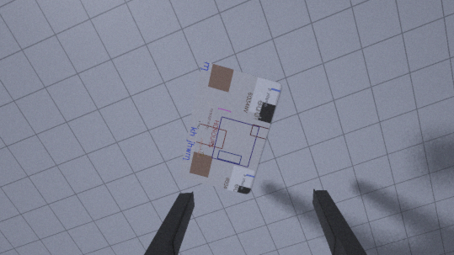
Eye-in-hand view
Operator: teleop check: sideways distance from claw to point (216, 156), in inches? Round it.
Robot: For point (216, 156): 1 inch left.
Operator: Aligning with point (29, 117). Lateral correction? Vertical correction, in inches? Round it.
Robot: 6 inches left and 1 inch up, then it's aligned.
Operator: Please say distance from gripper finger tip until point (326, 66). Answer in inches. Round it.
Robot: I estimate 4 inches.
Operator: How distant is the card at (228, 127) from the gripper fingertips, in inches? Round it.
Robot: That's about 3 inches.
Operator: Distance of point (29, 117) from the lens, in inches? Round it.
Robot: The camera is 8 inches from point (29, 117).
